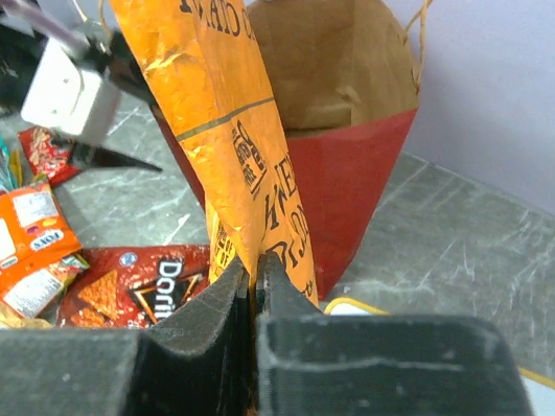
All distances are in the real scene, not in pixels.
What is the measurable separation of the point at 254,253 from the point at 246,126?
0.134 feet

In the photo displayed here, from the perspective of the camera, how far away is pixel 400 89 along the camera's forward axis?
0.431m

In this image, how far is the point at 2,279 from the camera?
1.779ft

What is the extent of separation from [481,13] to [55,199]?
2.120 ft

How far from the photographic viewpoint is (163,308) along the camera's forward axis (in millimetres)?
541

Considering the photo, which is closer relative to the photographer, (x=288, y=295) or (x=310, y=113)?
(x=288, y=295)

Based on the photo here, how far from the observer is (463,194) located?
63.1 centimetres

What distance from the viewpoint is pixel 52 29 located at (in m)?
0.223

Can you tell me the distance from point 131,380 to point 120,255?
0.597 m

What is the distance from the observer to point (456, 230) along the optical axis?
0.602 meters

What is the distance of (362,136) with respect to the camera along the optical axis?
36.1 cm

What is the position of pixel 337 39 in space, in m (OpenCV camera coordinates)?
(0.080, -0.225, 0.547)

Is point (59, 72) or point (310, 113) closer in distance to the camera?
point (59, 72)

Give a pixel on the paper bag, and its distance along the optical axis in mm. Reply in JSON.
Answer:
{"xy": [351, 168], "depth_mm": 390}

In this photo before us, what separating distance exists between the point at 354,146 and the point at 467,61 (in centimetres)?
24.3

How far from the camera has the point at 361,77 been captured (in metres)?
0.568

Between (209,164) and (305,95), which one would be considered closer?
(209,164)

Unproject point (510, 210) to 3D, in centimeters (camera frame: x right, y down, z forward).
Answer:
(35.0, 0.4, 61.5)

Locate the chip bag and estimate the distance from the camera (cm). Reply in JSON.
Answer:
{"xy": [210, 107], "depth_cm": 10.2}
